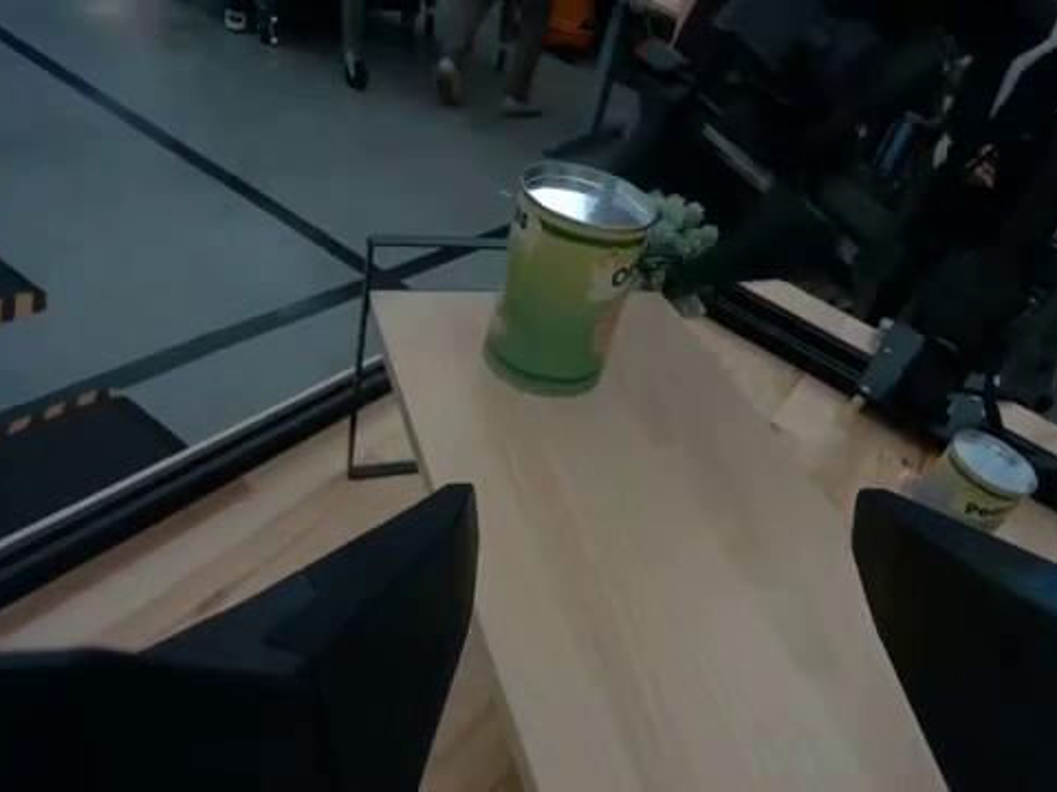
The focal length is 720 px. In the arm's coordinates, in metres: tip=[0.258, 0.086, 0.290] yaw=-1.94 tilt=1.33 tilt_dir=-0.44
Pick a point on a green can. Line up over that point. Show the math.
Green can: at (564, 280)
Going straight down, the gripper lands: below the picture
Offset right in the picture ≈ -0.017 m
Offset up in the picture ≈ 0.223 m
Picture right, in the arm's axes = (cos(yaw), sin(yaw)) = (cos(-1.94), sin(-1.94)) = (-0.361, -0.933)
Picture up, in the arm's axes = (-sin(yaw), cos(yaw)) = (0.933, -0.361)
Move = offset right × picture right + offset up × picture up = -0.017 × (-0.361, -0.933) + 0.223 × (0.933, -0.361) = (0.214, -0.065) m
Goal = tip + move = (0.258, 0.086) + (0.214, -0.065) = (0.472, 0.021) m
Length of the move = √(0.214² + (-0.065)²) = 0.224 m
Already lined up (within 0.02 m)? 0.224 ≥ 0.02, so no
